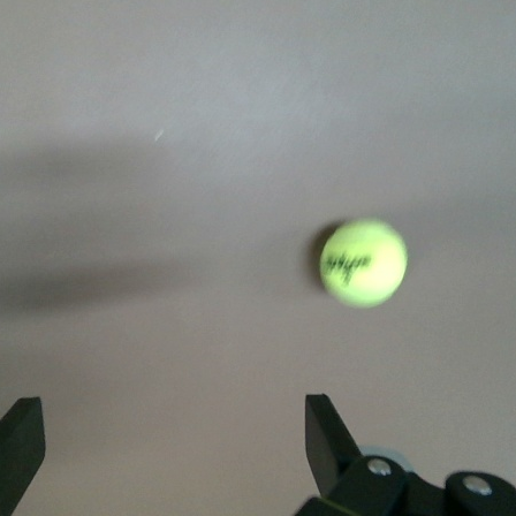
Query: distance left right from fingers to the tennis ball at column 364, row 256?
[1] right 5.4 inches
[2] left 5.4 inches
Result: [1]
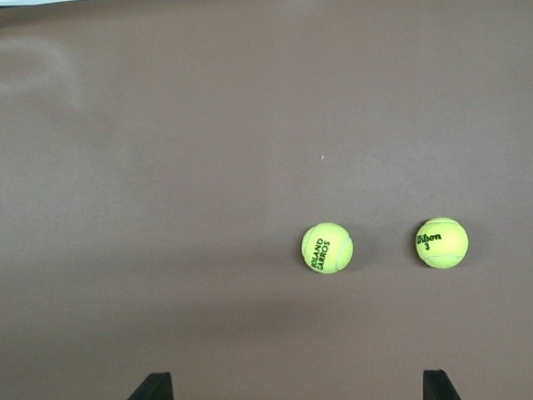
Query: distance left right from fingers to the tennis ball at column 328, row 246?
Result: right 0.6 inches
